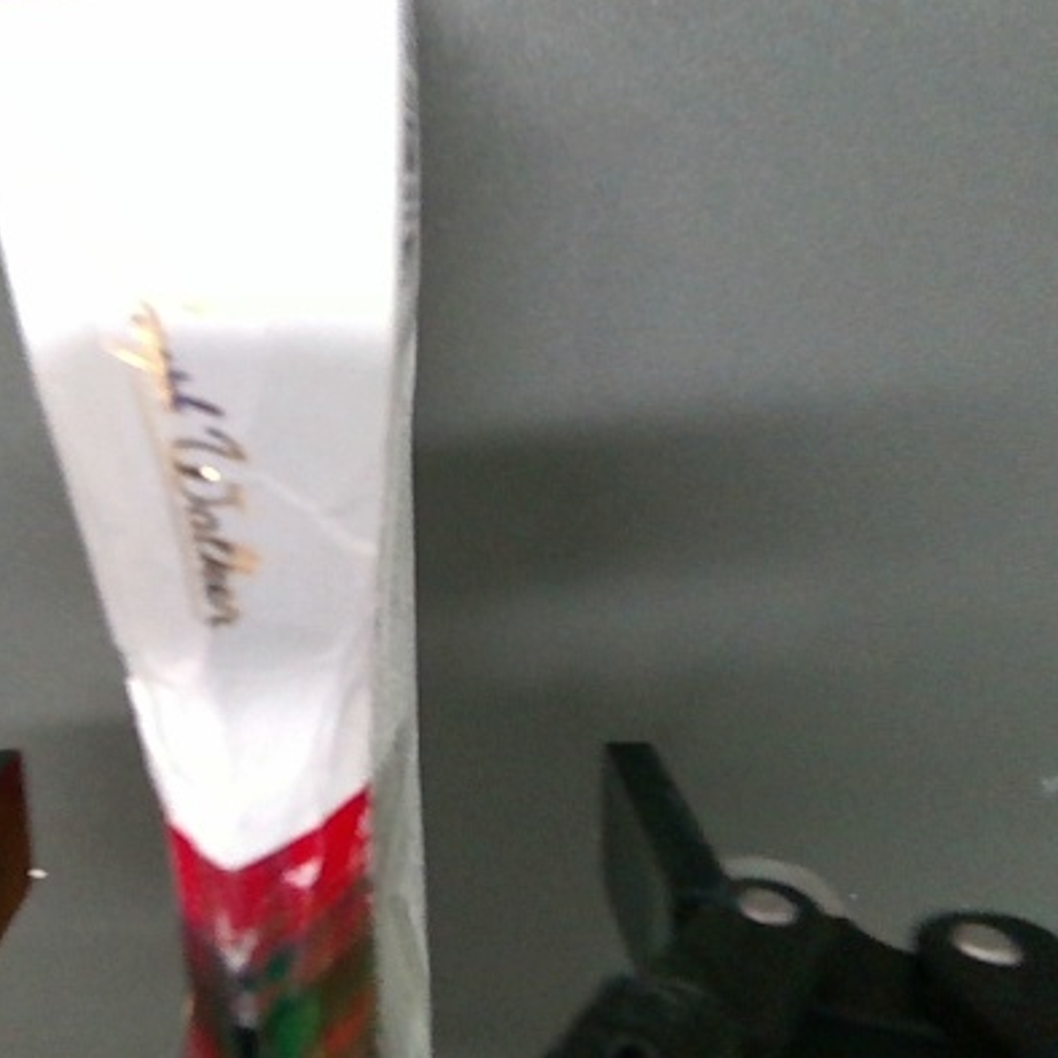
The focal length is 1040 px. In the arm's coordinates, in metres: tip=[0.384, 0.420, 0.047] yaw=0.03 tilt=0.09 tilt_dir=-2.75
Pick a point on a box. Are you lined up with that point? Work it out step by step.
Box: pixel (205, 307)
Spot straight below the gripper: (306, 761)
Gap right in the image ≈ 0.002 m
Gap up in the image ≈ 0.076 m
Image right, in the arm's axes = (cos(yaw), sin(yaw)) = (cos(0.03), sin(0.03)) = (1.000, 0.030)
Image up, in the arm's axes = (-sin(yaw), cos(yaw)) = (-0.030, 1.000)
Move = gap right · image right + gap up · image up = 0.002 · (1.000, 0.030) + 0.076 · (-0.030, 1.000) = (0.000, 0.076) m
Target = tip + move = (0.384, 0.420) + (0.000, 0.076) = (0.384, 0.496) m
Length of the move = √(0.000² + 0.076²) = 0.076 m
Lined up (within 0.02 m)? 0.076 ≥ 0.02, so no
